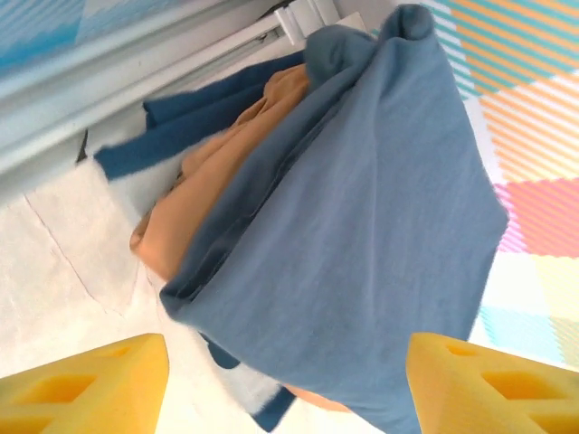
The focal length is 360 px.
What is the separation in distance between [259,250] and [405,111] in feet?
0.378

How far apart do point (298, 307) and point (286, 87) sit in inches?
5.46

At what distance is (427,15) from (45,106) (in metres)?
0.221

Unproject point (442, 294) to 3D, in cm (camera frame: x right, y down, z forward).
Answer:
(11.5, 5.5, 25.6)

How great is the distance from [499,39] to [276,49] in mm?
171

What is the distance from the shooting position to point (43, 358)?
0.616 feet

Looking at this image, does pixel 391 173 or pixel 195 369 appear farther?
pixel 195 369

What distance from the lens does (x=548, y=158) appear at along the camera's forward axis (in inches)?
11.44

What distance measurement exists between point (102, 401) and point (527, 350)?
1.735 feet

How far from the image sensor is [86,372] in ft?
0.230

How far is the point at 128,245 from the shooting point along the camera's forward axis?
0.693ft

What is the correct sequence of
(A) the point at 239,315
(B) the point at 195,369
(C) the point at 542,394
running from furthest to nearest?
(B) the point at 195,369, (A) the point at 239,315, (C) the point at 542,394

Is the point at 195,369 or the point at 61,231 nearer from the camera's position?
the point at 61,231

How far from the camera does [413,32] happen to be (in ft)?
0.597

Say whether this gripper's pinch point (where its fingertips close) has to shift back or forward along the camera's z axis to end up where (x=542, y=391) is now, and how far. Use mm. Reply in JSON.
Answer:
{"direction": "back", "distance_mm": 27}

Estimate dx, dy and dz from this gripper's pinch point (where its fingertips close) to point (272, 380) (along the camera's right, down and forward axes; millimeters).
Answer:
(-9, 76, 149)

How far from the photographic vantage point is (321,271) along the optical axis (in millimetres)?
185

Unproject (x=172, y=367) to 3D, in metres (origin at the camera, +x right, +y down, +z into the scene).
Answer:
(-0.072, 0.097, 0.228)

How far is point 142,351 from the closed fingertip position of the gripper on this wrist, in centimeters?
3.6

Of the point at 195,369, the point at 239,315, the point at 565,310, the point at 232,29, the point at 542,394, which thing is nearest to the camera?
the point at 542,394

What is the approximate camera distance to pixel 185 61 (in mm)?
251

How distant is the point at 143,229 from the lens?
174 millimetres

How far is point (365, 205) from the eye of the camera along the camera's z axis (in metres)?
0.193

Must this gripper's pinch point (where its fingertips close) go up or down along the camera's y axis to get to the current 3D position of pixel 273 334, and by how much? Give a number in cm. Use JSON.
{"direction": "down", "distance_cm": 2.2}

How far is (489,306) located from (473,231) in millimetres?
231

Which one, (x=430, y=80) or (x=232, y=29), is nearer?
(x=430, y=80)

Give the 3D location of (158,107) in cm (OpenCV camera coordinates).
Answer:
(-7.2, -6.4, 20.3)
